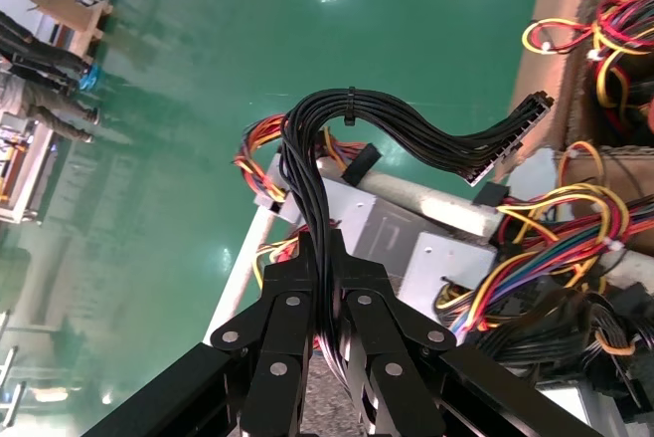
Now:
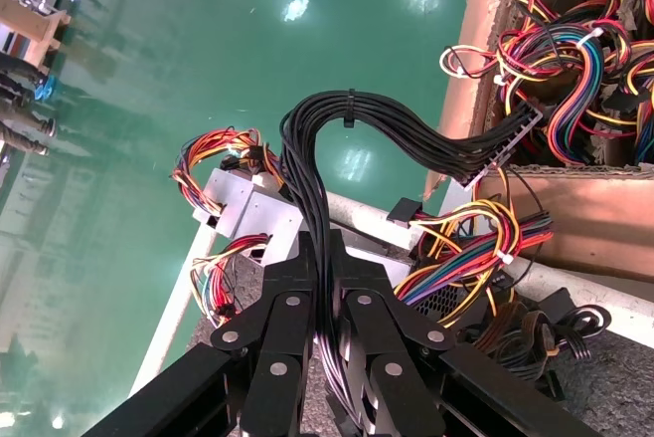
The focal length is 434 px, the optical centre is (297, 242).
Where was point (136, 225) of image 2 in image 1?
[179, 210]
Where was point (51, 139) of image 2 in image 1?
[96, 128]
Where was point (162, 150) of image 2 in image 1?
[203, 137]
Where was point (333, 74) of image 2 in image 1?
[376, 55]
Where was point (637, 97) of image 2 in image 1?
out of view
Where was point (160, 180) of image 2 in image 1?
[202, 167]
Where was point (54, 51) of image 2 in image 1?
[97, 40]
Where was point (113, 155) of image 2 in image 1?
[156, 142]
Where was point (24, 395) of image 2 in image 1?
[75, 372]
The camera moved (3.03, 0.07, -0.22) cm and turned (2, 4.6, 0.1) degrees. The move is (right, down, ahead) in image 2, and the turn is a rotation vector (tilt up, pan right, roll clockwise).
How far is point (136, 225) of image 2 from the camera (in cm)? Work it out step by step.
Same point in image 1: (179, 210)
Lens distortion: small
Without the rotation = (179, 210) rotated by (-2, -4.6, -0.1) degrees = (141, 225)
Parallax in x = 141 - 136 = 5 px, too small to triangulate
Depth: about 265.9 cm
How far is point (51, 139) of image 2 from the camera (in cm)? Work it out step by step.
Same point in image 1: (96, 128)
Lens distortion: small
Without the rotation = (96, 128) rotated by (-2, -4.6, -0.1) degrees = (54, 140)
Parallax in x = 54 - 51 = 3 px, too small to triangulate
Depth: about 373.6 cm
